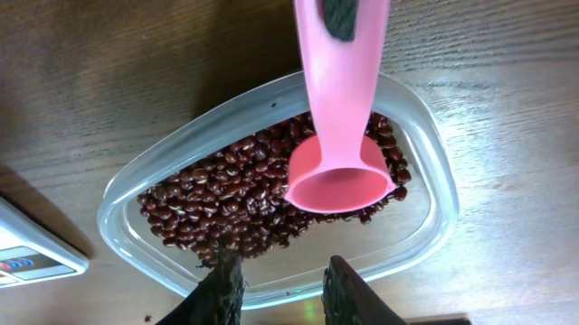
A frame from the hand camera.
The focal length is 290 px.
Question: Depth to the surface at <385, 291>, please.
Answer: 311 mm, roughly.

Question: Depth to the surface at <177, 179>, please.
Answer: 144 mm, roughly.

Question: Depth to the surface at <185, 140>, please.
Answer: 109 mm, roughly.

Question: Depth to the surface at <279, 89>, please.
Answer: 94 mm, roughly.

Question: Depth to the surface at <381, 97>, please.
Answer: 93 mm, roughly.

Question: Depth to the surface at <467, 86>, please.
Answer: 165 mm, roughly.

